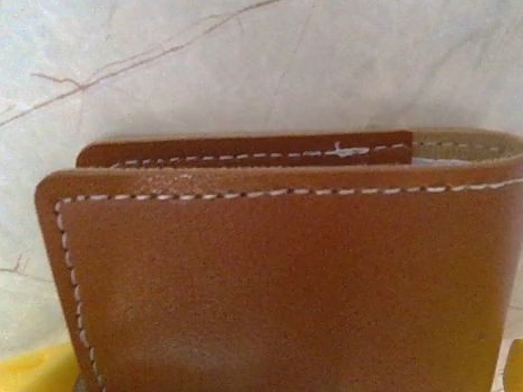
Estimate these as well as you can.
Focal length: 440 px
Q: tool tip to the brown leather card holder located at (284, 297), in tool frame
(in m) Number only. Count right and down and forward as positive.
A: -0.003, -0.031, -0.016
